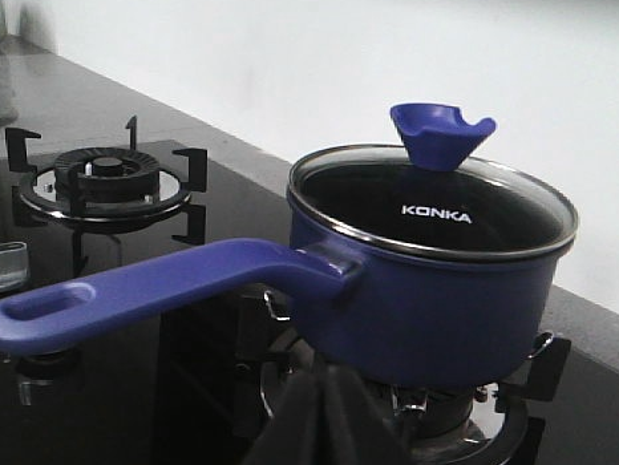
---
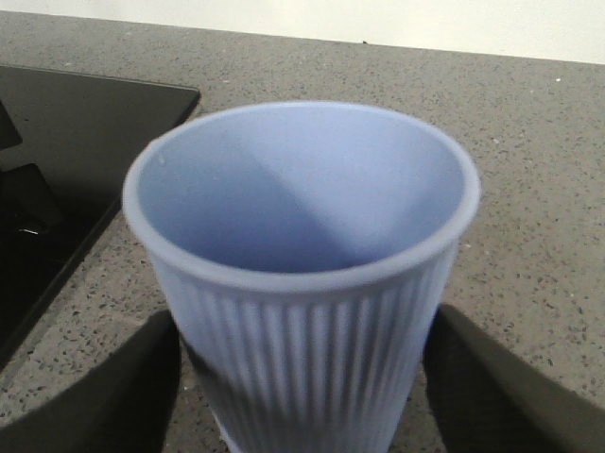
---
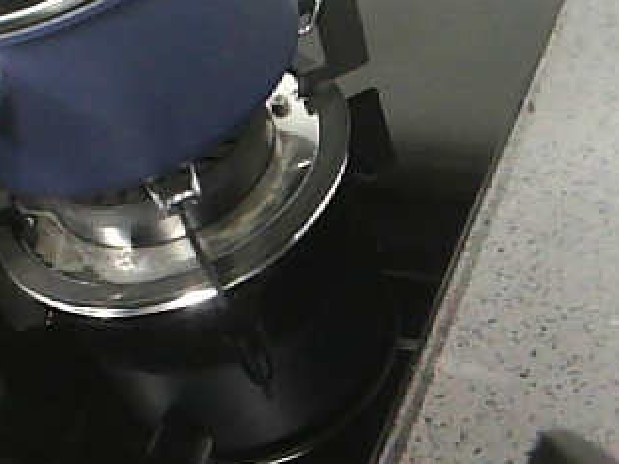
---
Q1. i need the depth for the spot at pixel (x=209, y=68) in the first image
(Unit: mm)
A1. 992 millimetres.

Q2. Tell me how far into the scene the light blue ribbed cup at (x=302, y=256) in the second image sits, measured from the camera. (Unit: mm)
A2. 178 millimetres.

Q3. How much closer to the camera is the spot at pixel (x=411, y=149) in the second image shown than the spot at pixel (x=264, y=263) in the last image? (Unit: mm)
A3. 255 millimetres.

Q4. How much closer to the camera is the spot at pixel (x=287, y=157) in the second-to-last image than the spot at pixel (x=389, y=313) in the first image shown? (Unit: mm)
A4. 159 millimetres.

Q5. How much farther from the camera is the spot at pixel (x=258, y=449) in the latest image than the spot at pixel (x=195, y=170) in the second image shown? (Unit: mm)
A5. 202 millimetres.

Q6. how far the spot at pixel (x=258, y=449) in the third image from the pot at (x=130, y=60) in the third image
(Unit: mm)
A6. 144 millimetres.

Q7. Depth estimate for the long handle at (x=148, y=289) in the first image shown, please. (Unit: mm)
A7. 230 millimetres.

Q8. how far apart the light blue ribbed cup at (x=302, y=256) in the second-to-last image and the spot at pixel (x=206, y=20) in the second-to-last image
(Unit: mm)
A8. 330 millimetres.

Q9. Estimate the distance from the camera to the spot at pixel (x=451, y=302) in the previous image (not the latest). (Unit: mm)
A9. 215 millimetres.

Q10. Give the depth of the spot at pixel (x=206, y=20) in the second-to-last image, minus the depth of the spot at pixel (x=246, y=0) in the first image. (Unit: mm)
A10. -465 millimetres.

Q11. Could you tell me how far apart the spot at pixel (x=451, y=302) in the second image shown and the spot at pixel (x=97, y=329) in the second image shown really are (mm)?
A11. 160 millimetres.

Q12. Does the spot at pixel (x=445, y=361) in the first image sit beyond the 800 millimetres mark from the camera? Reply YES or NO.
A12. NO.

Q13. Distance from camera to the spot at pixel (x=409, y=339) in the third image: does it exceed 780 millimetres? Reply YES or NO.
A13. NO.

